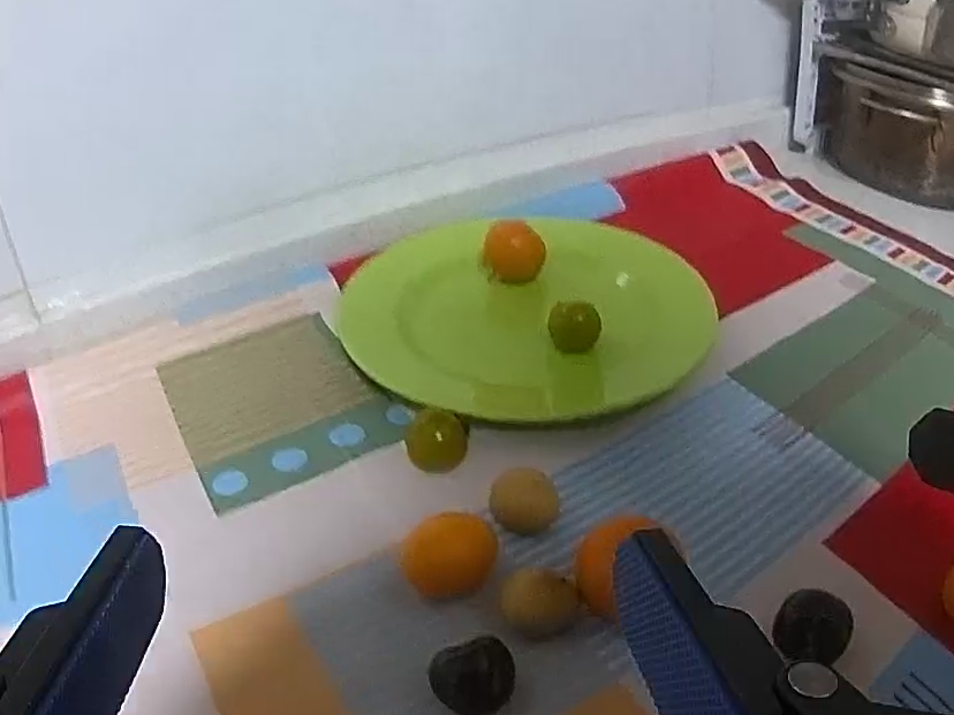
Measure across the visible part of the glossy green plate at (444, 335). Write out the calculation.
True span ≈ 21.6 cm
Edges: (335, 321), (717, 321)
Span in the image = 717 - 335 = 382 px
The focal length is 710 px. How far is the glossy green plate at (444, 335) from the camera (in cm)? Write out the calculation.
Distance from the camera = focal length · true span / span in the image = 710 · 21.6 / 382 = 40.1 cm
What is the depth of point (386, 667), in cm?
23.8
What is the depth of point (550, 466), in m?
0.314
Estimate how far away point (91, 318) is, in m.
0.411
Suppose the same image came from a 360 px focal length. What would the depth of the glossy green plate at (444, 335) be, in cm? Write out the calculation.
Distance from the camera = focal length · true span / span in the image = 360 · 21.6 / 382 = 20.4 cm
